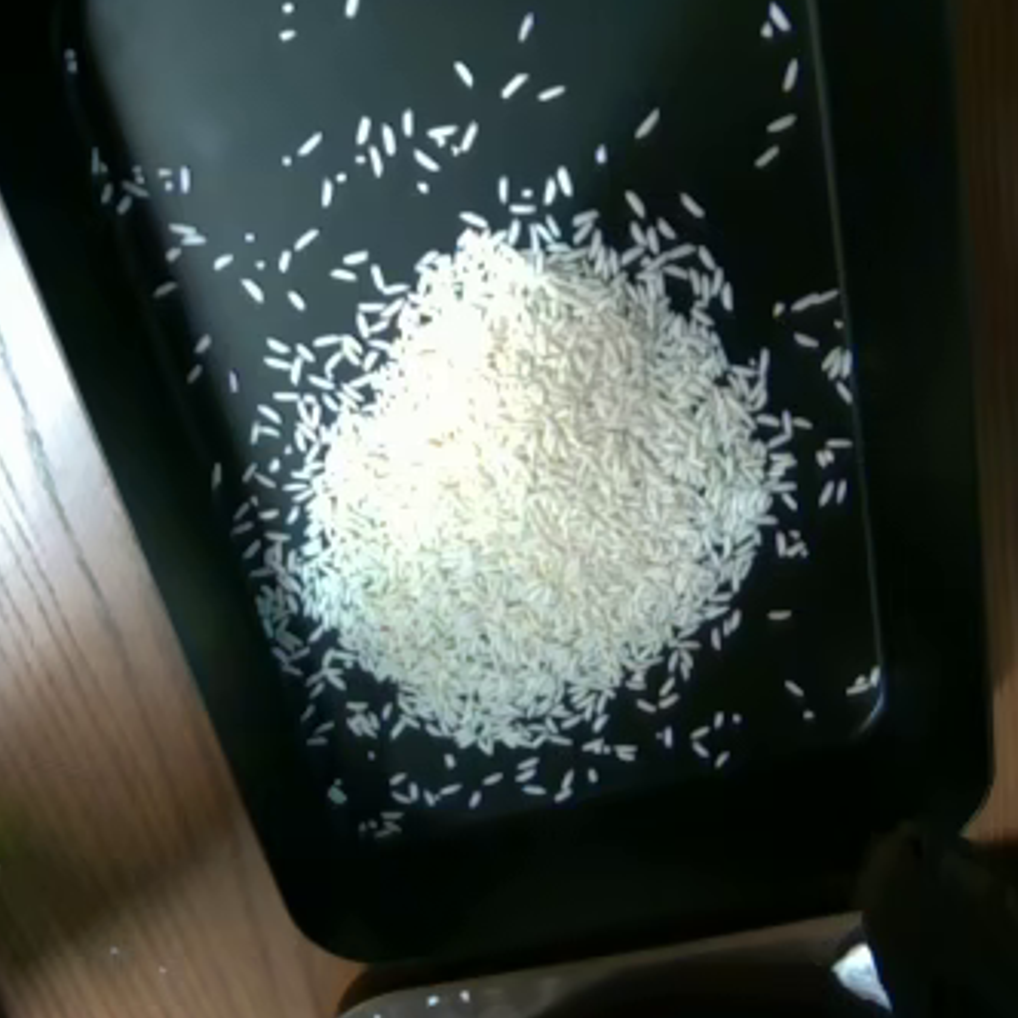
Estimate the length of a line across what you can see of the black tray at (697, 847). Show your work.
Real span ≈ 21.3 cm
Opposite edges: (114, 473), (969, 427)
Span in the image = sqrt((969 - 114)^2 + (473 - 427)^2) = 856 px
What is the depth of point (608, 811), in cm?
30.1
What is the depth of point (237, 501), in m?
0.266
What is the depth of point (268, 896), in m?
0.326
